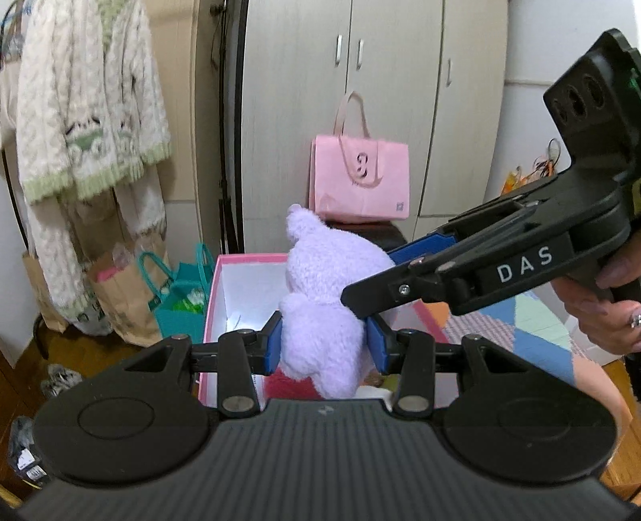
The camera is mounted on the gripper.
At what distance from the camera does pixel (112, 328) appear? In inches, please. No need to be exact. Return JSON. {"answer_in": 35}
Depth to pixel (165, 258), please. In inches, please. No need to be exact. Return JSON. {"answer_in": 39}
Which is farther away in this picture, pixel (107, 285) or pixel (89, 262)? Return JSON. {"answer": "pixel (89, 262)"}
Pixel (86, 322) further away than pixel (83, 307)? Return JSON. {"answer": true}
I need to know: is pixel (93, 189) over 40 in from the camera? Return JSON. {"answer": false}
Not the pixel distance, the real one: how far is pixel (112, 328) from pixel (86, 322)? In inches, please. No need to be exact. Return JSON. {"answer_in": 4}
